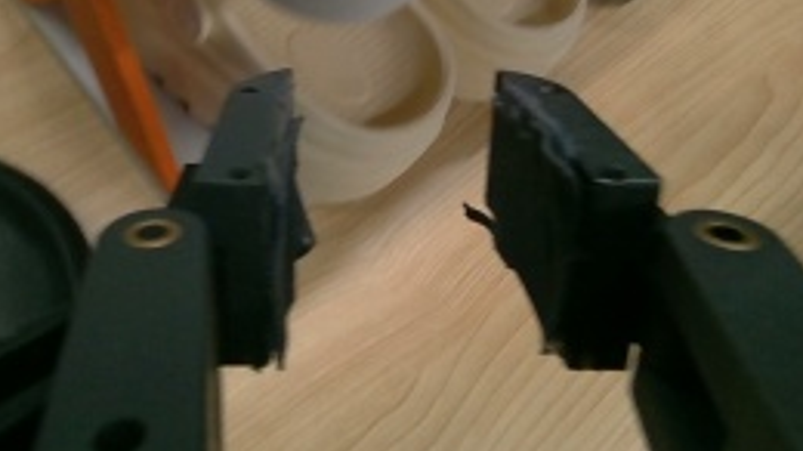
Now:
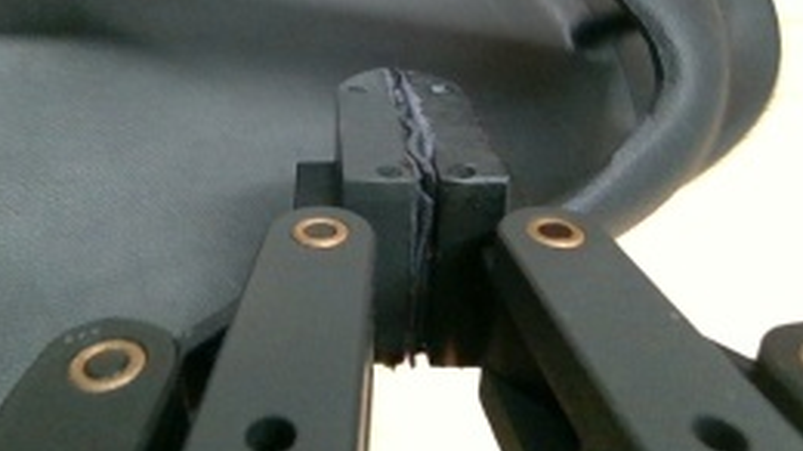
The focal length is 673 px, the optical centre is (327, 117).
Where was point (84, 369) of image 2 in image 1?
on the gripper
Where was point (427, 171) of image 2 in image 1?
on the gripper
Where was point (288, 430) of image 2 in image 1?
on the gripper
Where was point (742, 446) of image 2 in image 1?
on the gripper
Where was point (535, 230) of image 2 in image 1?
on the gripper
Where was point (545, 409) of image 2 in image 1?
on the gripper
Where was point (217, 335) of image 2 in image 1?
on the gripper
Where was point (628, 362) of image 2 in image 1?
on the gripper
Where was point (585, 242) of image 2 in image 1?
on the gripper
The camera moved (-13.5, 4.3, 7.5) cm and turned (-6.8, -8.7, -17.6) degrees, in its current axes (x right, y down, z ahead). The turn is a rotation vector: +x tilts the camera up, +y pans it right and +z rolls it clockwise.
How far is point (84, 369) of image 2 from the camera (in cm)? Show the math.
In image 1: it moves with the camera, so can't triangulate
Depth by eye: about 6.0 cm
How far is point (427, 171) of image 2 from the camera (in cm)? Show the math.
In image 1: it moves with the camera, so can't triangulate
Depth by eye: about 8.6 cm
